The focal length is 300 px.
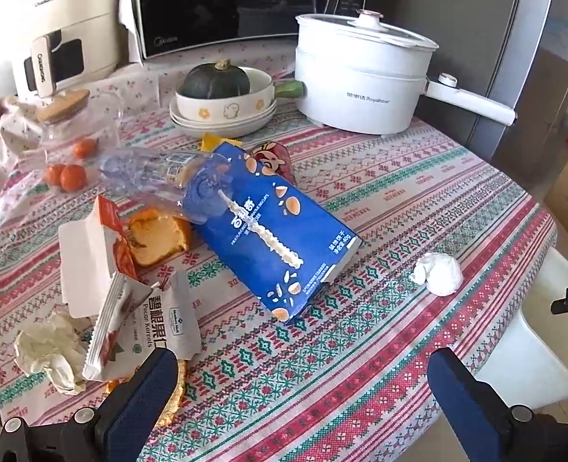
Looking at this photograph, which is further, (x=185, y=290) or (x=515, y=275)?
(x=515, y=275)

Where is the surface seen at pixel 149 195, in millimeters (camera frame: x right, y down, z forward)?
(-123, -35, 254)

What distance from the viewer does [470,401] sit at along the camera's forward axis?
6.5 centimetres

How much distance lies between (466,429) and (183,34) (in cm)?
57.1

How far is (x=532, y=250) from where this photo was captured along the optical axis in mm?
305

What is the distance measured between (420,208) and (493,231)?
11.0cm

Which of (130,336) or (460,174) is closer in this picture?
(130,336)

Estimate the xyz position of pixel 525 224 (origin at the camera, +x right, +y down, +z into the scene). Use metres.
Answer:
(0.357, -0.021, 0.340)

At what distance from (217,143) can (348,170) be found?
17.7 centimetres

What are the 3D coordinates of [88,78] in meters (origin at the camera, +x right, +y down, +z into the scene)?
(-0.371, -0.298, 0.425)

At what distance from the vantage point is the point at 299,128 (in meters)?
0.46

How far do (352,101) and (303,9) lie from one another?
0.872ft

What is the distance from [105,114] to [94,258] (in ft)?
1.13

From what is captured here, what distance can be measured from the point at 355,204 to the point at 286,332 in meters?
0.18

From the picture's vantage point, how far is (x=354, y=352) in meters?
0.22

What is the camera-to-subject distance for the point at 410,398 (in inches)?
7.50

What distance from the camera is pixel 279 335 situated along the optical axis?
0.765 feet

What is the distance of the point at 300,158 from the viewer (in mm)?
404

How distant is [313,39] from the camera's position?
1.232ft

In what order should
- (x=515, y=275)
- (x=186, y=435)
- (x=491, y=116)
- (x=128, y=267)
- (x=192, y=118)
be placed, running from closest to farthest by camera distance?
(x=186, y=435), (x=128, y=267), (x=515, y=275), (x=192, y=118), (x=491, y=116)

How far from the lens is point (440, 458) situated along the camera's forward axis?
0.37 metres

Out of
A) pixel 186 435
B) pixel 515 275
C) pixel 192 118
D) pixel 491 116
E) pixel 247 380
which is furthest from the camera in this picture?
pixel 491 116
